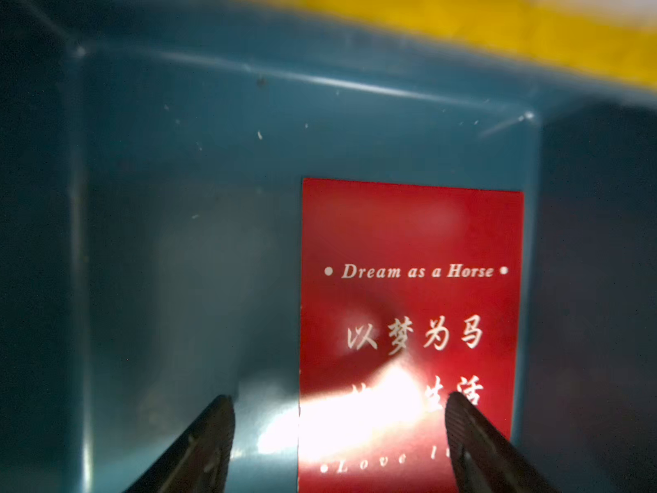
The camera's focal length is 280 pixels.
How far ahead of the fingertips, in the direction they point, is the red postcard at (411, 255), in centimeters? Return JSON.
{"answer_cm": 3}
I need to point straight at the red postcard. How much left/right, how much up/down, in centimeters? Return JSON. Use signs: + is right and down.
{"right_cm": 3, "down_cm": -4}
